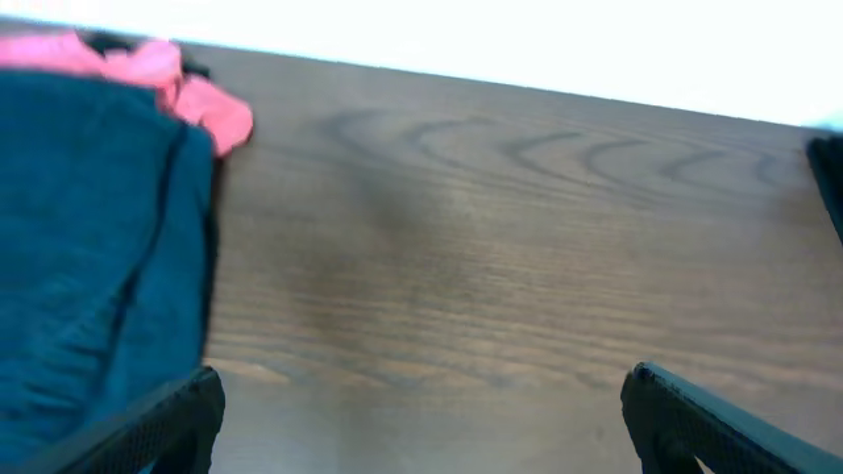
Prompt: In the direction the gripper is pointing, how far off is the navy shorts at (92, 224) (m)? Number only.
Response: 0.213

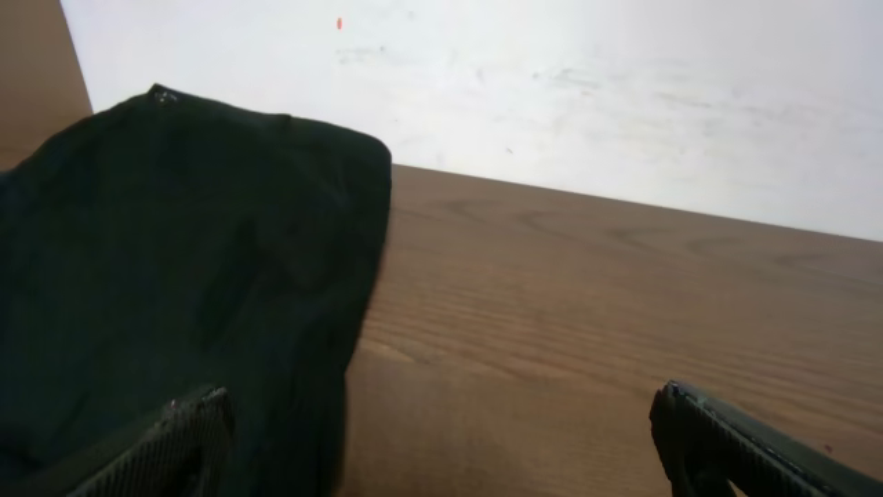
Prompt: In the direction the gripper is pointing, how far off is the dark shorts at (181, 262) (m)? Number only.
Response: 0.169

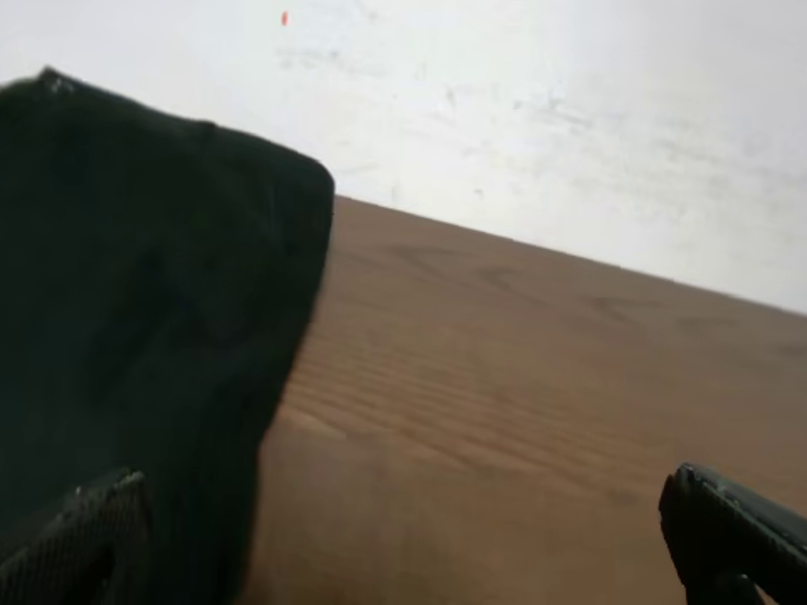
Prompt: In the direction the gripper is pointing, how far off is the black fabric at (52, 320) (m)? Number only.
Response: 0.153

